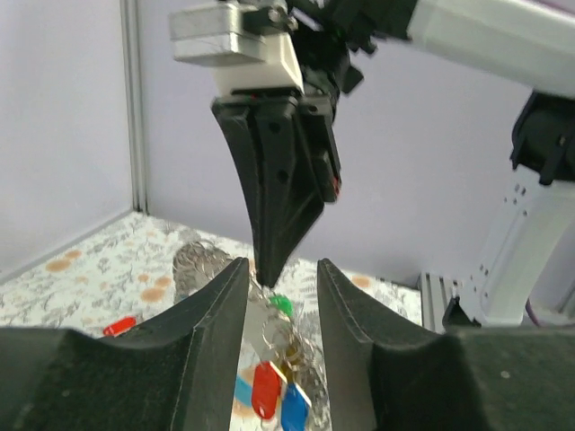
Relative to the jaws, the side-to-side position of the numbered fob near (294, 397) is 0.7cm right.
The along-axis distance from the fingertips to the green key near (280, 301) works out to 3.5cm.
The side offset from the fingertips to the red key near (266, 388) works out to 1.3cm left.
